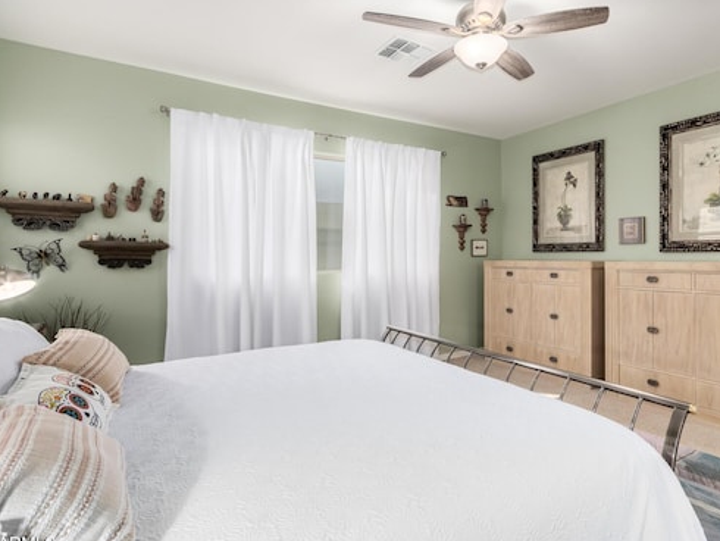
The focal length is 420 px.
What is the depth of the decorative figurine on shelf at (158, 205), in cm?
313.5
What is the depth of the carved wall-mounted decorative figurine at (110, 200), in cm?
296.9
